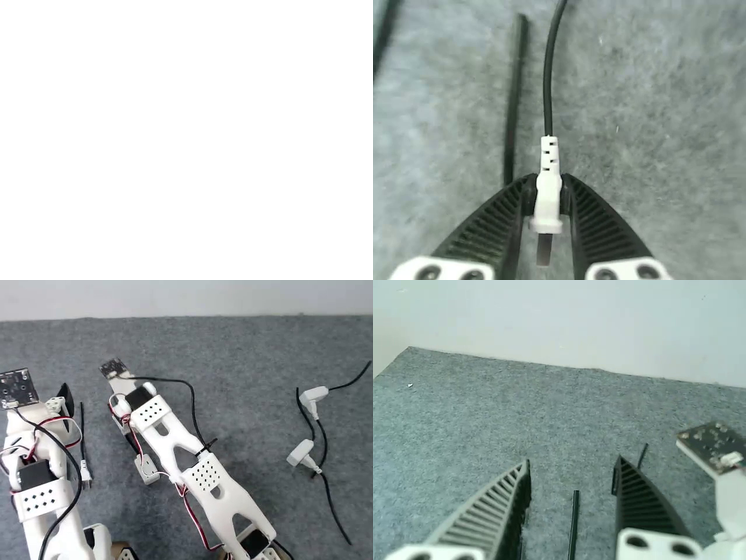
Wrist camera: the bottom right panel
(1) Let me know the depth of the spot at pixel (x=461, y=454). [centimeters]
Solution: 34.2 cm.
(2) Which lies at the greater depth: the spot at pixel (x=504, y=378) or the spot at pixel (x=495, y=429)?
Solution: The spot at pixel (x=504, y=378).
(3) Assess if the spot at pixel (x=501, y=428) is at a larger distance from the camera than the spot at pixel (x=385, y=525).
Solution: Yep.
